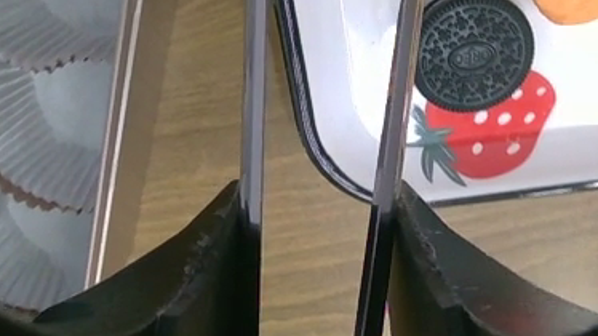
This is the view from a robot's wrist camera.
Suppose someone nudged the black cookie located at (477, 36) farther from the gripper. In the camera's view, would it shift right or left?

right

In the camera view, is neither 'the gripper is left of the black cookie' nor 'the black cookie is right of the gripper' false?

yes

